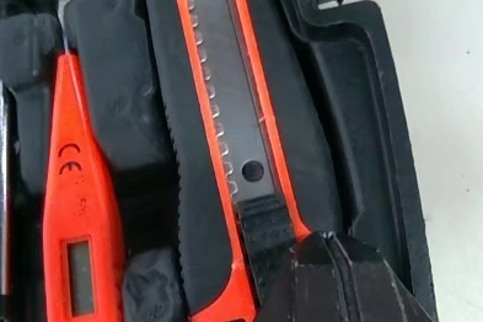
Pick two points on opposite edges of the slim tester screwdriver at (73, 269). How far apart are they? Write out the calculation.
Real size ≈ 1.8 cm
Opposite edges: (44, 271), (124, 267)
Size in pixels = sqrt((124 - 44)^2 + (271 - 267)^2) = 80 px
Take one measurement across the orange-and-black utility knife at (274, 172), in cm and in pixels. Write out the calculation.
Real size ≈ 3.5 cm
Opposite edges: (180, 185), (331, 165)
Size in pixels = sqrt((331 - 180)^2 + (185 - 165)^2) = 152 px
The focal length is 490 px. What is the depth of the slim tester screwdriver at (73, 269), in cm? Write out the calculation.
Distance from the camera = focal length * real size / size in pixels = 490 * 1.8 / 80 = 11.0 cm
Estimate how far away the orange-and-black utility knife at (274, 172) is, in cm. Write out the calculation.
Distance from the camera = focal length * real size / size in pixels = 490 * 3.5 / 152 = 11.3 cm
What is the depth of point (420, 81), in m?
0.136
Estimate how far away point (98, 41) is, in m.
0.124
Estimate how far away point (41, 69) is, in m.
0.125
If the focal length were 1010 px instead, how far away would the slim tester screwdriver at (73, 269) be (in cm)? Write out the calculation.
Distance from the camera = focal length * real size / size in pixels = 1010 * 1.8 / 80 = 22.7 cm
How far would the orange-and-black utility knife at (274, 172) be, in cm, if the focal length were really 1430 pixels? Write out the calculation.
Distance from the camera = focal length * real size / size in pixels = 1430 * 3.5 / 152 = 32.9 cm
